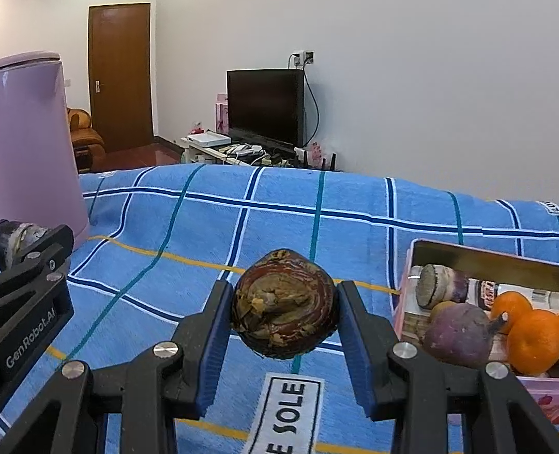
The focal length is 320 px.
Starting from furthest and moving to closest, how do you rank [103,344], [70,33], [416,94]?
[70,33]
[416,94]
[103,344]

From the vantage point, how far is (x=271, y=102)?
1.82m

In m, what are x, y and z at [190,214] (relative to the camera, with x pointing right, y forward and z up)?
(-0.100, 0.347, 0.013)

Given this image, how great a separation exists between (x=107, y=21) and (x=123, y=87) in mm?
1013

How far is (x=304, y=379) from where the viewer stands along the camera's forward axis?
187mm

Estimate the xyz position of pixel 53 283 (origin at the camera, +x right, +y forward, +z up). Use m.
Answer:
(-0.088, 0.099, -0.023)

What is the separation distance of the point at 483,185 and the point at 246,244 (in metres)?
1.18

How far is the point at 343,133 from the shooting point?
1.64 metres

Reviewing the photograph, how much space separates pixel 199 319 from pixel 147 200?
1.011 ft

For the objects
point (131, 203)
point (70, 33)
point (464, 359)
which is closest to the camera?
point (464, 359)

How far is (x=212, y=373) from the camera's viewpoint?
82mm

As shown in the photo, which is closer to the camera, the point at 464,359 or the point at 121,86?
the point at 464,359

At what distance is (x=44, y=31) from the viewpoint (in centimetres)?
266.8

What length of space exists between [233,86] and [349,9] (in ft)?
3.37

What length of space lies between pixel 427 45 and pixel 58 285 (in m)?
1.48

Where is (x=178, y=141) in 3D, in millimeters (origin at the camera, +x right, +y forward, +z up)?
(-1225, 3614, 1024)

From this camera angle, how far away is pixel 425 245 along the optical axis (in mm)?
264

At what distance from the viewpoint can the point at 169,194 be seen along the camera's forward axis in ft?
1.19

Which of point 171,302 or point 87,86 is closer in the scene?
point 171,302

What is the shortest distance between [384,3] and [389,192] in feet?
4.50

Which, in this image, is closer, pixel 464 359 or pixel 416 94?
pixel 464 359

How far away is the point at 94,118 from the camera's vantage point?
11.861 feet

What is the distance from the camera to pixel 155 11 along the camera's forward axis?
3.49 meters
